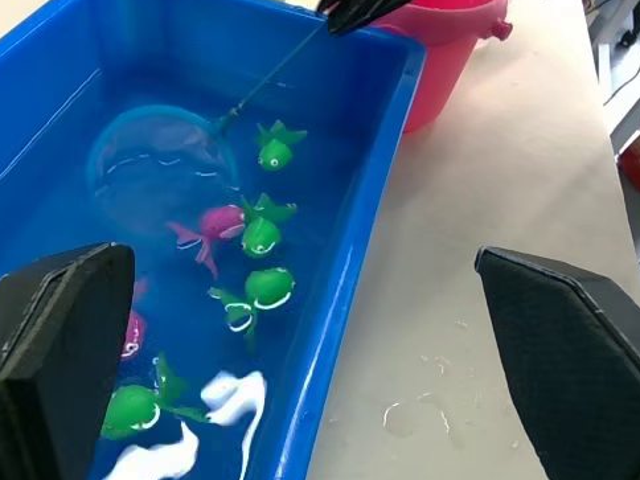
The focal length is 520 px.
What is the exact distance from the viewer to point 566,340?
0.073 meters

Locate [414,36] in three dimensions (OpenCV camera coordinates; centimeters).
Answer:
(4.4, -9.6, 25.4)

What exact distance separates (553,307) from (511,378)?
0.064 ft

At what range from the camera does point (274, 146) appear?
0.850 feet

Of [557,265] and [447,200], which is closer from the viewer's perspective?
[557,265]

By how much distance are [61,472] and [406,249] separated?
0.706 feet

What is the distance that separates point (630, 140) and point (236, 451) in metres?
1.503

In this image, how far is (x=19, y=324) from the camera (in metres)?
0.060

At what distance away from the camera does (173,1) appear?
0.881 ft

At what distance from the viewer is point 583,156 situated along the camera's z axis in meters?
0.358

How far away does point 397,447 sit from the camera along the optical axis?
0.632 feet

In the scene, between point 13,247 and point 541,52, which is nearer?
point 13,247

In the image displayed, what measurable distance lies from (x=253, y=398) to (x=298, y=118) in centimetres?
15.6

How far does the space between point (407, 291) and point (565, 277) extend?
16.6cm

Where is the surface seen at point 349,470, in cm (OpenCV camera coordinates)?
(1.0, 8.2, 18.2)

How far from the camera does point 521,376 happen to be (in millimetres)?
85

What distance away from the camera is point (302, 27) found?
254 millimetres

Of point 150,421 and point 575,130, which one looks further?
point 575,130

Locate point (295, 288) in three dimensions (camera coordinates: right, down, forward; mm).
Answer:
(-11, 21, 218)

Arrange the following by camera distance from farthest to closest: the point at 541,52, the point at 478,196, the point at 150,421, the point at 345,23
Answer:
the point at 541,52 → the point at 478,196 → the point at 345,23 → the point at 150,421

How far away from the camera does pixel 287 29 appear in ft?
0.842

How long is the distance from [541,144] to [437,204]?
112mm

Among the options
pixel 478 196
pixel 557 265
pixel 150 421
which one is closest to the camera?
pixel 557 265
